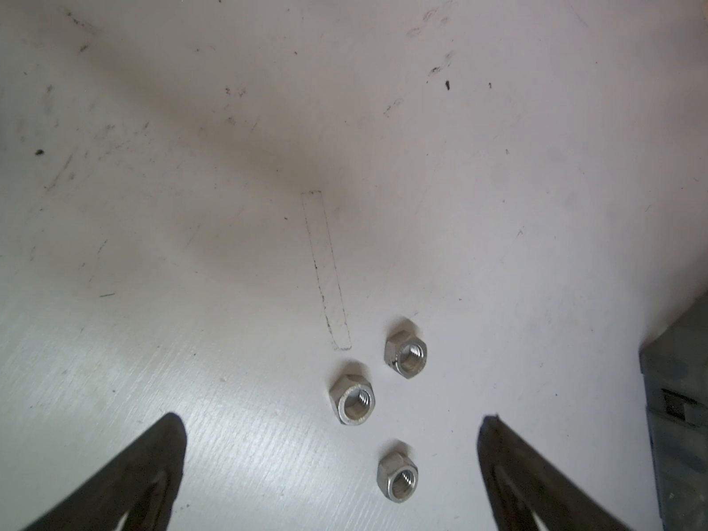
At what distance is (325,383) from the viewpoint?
0.177m

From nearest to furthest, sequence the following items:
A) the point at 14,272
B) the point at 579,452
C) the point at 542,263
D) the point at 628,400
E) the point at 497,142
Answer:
the point at 14,272 → the point at 497,142 → the point at 542,263 → the point at 579,452 → the point at 628,400

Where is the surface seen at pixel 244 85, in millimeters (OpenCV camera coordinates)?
(-55, -84, 145)

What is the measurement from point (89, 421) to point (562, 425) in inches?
14.03

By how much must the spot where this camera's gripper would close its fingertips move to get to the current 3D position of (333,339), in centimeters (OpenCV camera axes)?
(-0.5, -0.9, 8.4)

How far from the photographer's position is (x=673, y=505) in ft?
1.187

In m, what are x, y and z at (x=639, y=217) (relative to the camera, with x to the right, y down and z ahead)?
(0.282, -0.045, 0.316)

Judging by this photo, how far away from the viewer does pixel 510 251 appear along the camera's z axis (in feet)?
0.782

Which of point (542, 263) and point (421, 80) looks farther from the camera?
point (542, 263)

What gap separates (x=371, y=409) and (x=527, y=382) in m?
0.158

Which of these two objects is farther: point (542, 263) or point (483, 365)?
point (542, 263)

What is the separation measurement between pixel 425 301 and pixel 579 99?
214 mm

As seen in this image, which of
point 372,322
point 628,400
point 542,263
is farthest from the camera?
point 628,400

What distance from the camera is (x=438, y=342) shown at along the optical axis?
0.214 m

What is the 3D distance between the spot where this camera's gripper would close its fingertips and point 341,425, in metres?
0.101

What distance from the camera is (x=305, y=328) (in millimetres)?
169

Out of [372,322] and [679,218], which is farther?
[679,218]

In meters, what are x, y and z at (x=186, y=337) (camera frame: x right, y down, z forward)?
(-0.084, 0.034, 0.142)

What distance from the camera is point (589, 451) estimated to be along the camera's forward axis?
12.18 inches

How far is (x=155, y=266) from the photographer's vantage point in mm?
134

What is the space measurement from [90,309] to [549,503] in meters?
0.172

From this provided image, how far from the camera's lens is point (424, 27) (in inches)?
7.44

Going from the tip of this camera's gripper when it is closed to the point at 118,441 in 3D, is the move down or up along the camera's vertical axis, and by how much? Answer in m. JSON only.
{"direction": "down", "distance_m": 0.027}

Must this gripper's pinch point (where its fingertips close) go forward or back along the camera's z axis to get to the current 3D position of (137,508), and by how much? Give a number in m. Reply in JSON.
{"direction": "back", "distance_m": 0.019}

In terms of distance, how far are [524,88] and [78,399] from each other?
32.7cm

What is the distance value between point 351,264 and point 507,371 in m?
0.163

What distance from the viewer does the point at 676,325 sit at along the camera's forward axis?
352 mm
